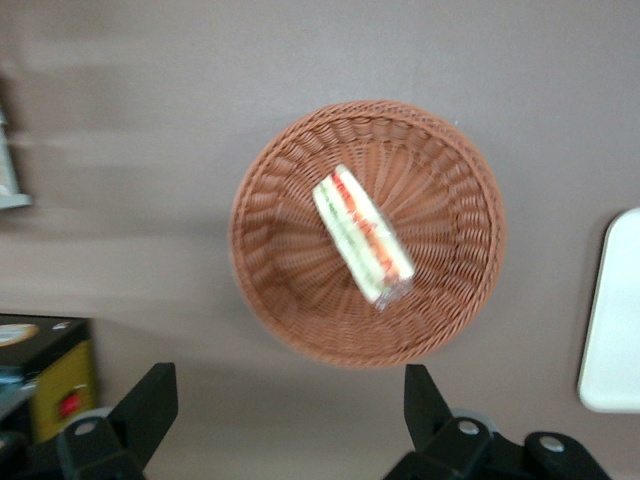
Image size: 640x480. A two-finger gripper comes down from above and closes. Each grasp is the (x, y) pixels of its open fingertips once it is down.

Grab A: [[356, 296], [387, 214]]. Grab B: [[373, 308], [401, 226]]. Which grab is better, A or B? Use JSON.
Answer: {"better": "B", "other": "slips"}

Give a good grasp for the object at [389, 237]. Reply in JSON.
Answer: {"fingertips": [[330, 268], [408, 220]]}

